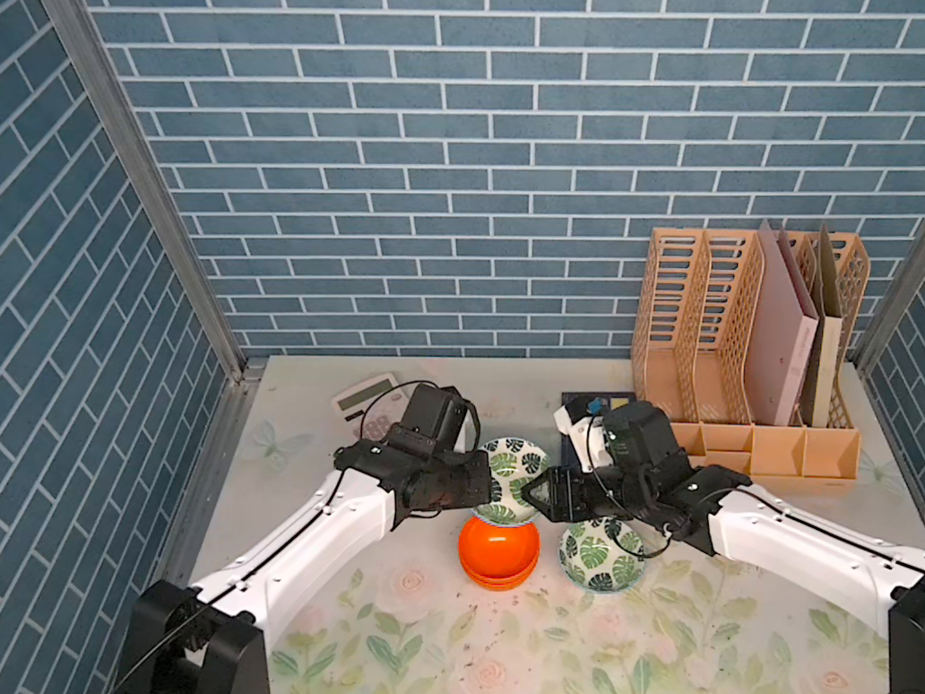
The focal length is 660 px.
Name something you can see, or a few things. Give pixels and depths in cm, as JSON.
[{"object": "pink folder", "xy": [780, 367], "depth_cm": 97.5}, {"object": "tan folder", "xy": [826, 371], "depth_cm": 94.8}]
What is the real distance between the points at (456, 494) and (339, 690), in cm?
32.9
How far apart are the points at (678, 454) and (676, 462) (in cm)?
0.9
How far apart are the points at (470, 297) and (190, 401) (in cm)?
50.8
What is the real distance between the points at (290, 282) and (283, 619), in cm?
77.4
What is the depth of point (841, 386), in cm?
108.5
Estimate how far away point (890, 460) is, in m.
1.11
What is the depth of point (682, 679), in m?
0.87
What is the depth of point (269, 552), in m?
0.50
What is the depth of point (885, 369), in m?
1.23
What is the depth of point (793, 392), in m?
0.97
